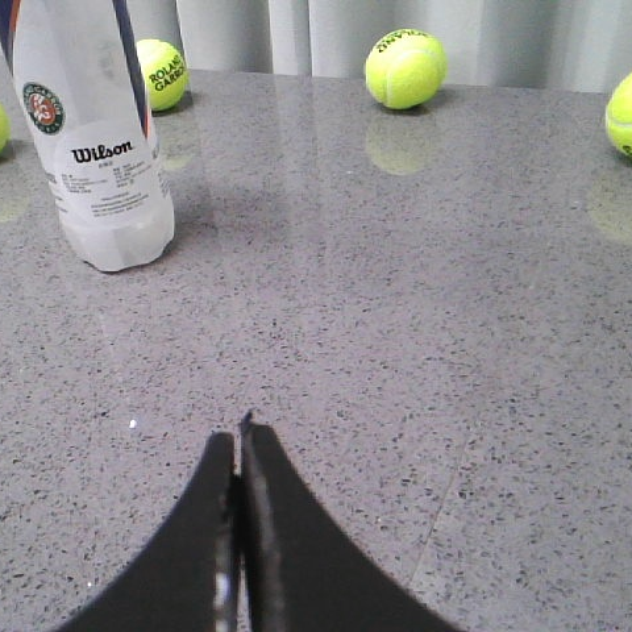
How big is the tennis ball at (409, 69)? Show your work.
Physical size ≈ 6.8 cm
Edge pixels: (365, 69), (445, 69)
Size in the image = 445 - 365 = 80 px
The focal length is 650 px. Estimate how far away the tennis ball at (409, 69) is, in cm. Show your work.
Distance = focal length · physical size / size in the image = 650 · 6.8 / 80 = 55.2 cm
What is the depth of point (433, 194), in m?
0.465
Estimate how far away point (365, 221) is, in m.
0.447
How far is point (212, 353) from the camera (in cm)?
35.6
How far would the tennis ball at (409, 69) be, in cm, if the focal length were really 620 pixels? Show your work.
Distance = focal length · physical size / size in the image = 620 · 6.8 / 80 = 52.7 cm
